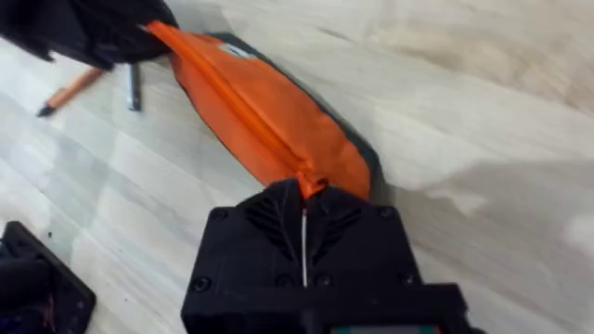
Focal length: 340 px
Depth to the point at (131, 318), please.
~15.4 in
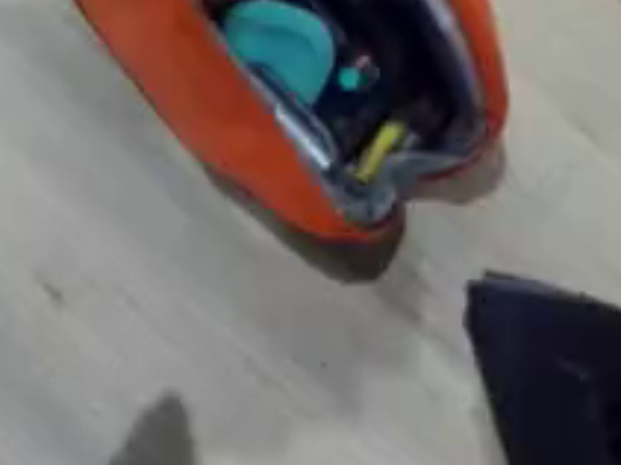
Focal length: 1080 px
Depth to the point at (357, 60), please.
~13.9 in
